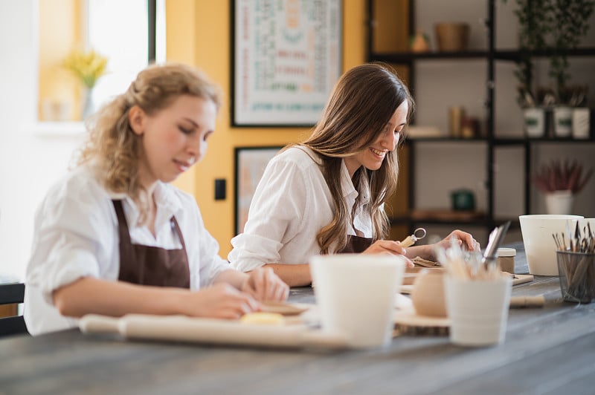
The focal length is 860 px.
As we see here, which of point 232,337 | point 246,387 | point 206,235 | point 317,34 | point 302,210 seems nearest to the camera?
point 246,387

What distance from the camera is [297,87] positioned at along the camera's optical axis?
14.9ft

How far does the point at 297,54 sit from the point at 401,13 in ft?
3.90

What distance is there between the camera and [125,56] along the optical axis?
20.6ft

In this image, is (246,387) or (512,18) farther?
(512,18)

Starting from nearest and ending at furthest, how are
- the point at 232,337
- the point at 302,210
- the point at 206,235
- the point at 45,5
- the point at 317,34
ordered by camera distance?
the point at 232,337
the point at 206,235
the point at 302,210
the point at 317,34
the point at 45,5

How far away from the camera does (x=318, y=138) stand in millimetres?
2617

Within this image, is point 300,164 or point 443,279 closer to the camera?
point 443,279

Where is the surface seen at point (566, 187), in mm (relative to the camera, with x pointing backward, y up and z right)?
(-4699, 55, 1469)

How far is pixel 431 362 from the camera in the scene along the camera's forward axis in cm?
131

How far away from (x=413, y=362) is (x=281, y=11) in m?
3.35

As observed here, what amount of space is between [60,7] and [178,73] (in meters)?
5.06

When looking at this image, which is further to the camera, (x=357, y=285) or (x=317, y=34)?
(x=317, y=34)

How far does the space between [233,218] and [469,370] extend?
3.02 meters

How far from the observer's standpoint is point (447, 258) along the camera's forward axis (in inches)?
57.6

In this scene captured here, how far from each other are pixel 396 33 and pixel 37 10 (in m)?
2.64

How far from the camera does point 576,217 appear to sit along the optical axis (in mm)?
2316

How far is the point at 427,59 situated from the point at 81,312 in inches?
151

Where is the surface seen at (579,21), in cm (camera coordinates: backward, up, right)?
(-471, 96, 154)

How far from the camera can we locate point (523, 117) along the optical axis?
5020mm

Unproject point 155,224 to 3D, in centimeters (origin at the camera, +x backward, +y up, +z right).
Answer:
(-183, -6, -30)

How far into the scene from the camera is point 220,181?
13.5 feet

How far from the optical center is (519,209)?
5125 mm
